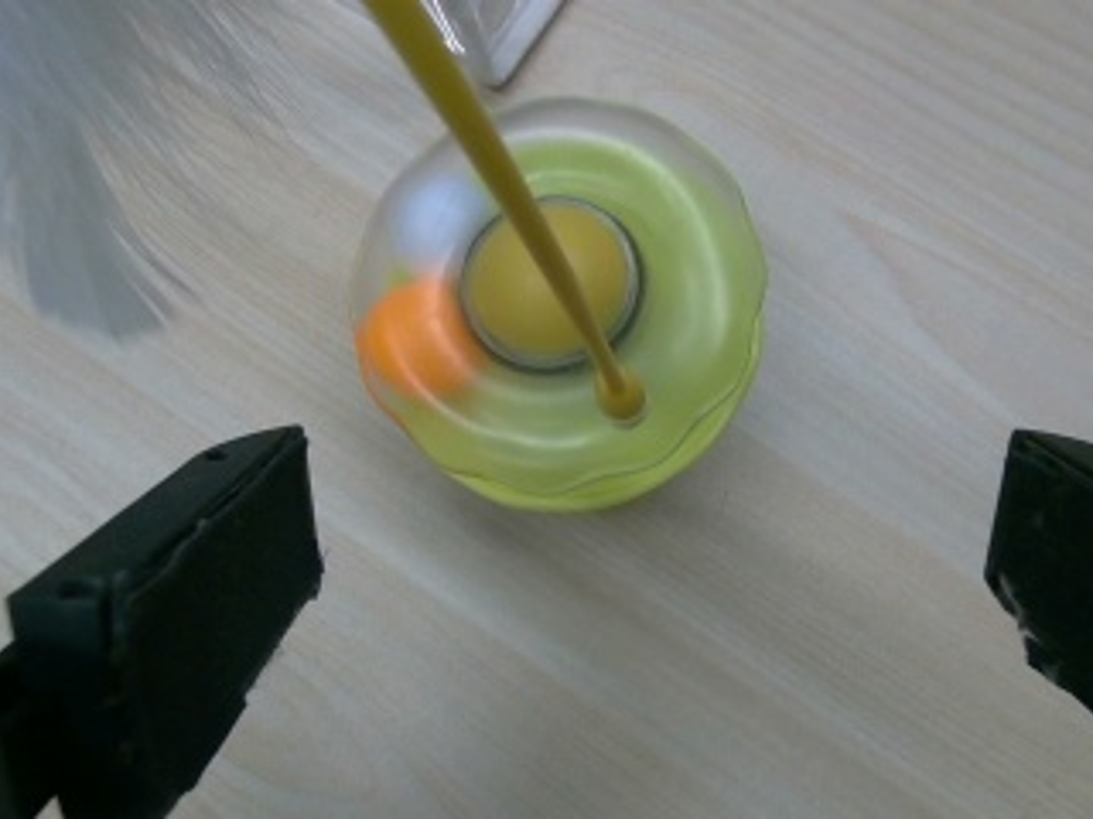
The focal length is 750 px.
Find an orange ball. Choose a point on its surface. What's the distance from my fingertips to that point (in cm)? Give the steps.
Where the fingertips would meet: pixel (645, 452), depth ~ 11.2 cm
Orange ball: pixel (418, 349), depth ~ 15.1 cm
Forward = object depth - fingertip depth = 15.1 - 11.2 = 3.9 cm
Right of the fingertips ~ -4.3 cm
Down from the fingertips ~ -1.9 cm
Distance = sqrt(forward**2 + right**2 + down**2) = sqrt(3.9**2 + (-4.3)**2 + (-1.9)**2) = 6.1 cm
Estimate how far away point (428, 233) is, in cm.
15.5
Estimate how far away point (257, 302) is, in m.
0.205
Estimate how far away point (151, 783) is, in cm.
6.2
